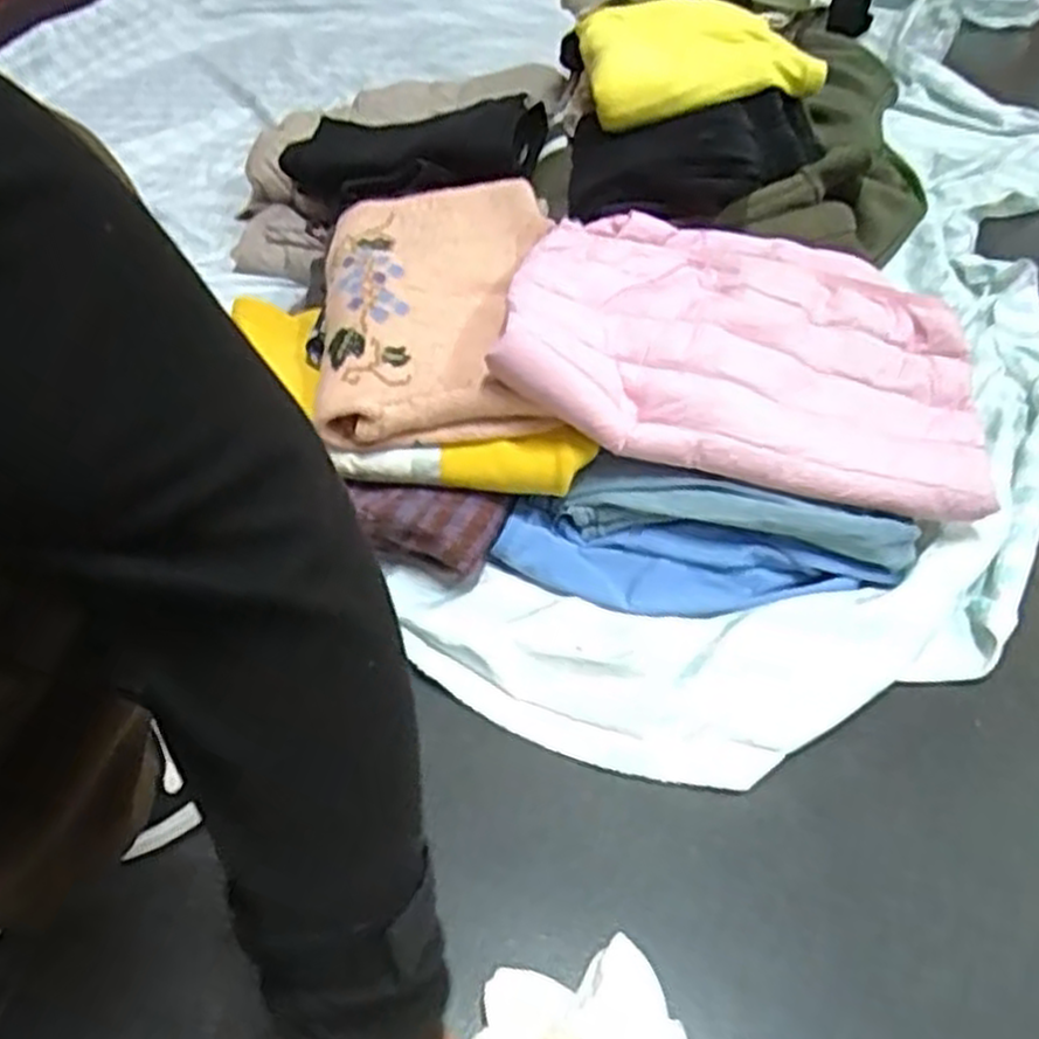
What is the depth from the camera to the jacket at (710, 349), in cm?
69.5
